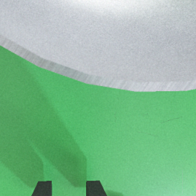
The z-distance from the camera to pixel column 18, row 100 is 13 cm.
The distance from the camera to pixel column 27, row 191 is 13 cm.
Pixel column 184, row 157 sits 14 cm from the camera.
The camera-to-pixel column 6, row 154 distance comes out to 13 cm.
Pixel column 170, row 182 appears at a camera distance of 14 cm.
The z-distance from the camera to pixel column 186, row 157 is 14 cm.
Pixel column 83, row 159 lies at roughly 14 cm from the camera.
